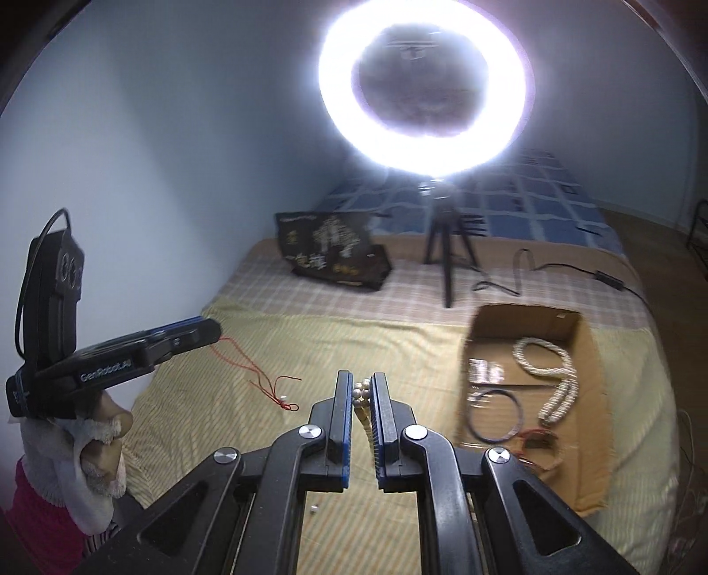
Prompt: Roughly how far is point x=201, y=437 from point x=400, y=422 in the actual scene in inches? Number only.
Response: 16.3

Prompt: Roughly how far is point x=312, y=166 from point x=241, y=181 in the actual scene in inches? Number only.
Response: 14.0

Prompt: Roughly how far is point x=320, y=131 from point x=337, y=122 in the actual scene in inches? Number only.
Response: 30.4

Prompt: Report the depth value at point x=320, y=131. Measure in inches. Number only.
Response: 36.4

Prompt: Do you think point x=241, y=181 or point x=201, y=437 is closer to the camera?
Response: point x=201, y=437

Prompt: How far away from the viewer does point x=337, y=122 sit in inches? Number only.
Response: 12.2

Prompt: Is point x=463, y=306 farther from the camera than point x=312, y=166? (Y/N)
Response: N.

